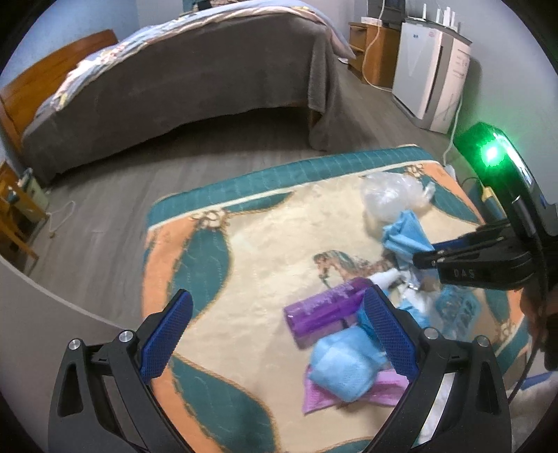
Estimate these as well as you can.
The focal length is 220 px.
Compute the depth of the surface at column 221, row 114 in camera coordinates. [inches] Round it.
26 in
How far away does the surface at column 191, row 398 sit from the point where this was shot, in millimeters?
149 mm
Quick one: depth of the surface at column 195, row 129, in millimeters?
853 mm
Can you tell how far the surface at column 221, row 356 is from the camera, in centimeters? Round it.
18 cm
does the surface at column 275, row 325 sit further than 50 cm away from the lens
nope
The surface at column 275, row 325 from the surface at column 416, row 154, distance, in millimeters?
363 mm
